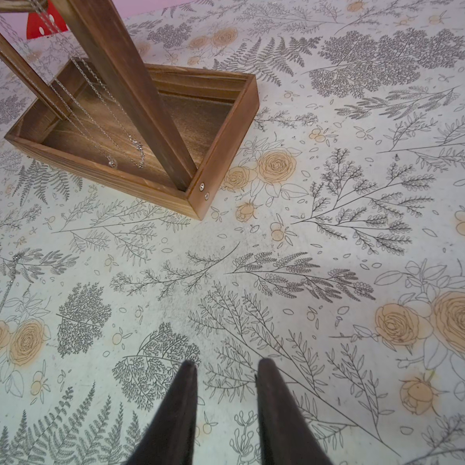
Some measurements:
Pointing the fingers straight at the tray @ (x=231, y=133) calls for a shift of 0.5 centimeters to the right and 5.0 centimeters up.
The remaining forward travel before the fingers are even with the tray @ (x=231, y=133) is 21.3 centimeters.
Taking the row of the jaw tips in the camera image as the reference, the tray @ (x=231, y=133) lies above it.
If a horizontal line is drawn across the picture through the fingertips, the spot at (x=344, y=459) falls below it.
